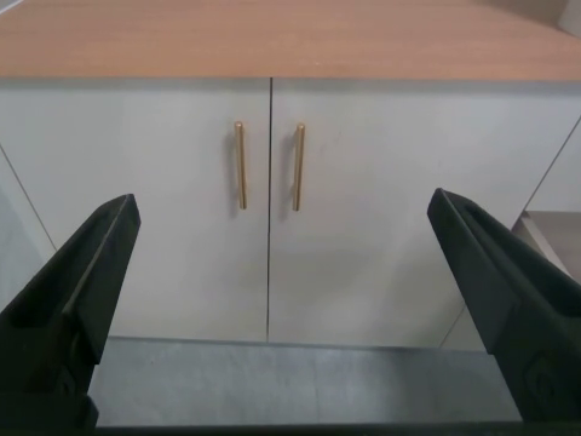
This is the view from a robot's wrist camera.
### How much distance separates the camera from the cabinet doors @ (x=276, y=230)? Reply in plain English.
Around 684 mm.

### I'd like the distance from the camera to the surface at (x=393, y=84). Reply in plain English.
The camera is 499 mm from the surface at (x=393, y=84).

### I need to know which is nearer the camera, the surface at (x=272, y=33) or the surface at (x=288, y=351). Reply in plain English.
The surface at (x=272, y=33) is nearer the lens.

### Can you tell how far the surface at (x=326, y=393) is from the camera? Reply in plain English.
The camera is 987 mm from the surface at (x=326, y=393).

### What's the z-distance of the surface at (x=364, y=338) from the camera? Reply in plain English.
Estimated at 941 mm.

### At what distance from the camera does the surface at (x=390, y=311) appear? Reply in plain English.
864 mm.

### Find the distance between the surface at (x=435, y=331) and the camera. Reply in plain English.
Approximately 919 mm.

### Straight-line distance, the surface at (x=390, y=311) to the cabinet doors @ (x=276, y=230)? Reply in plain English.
Around 350 mm, point to point.

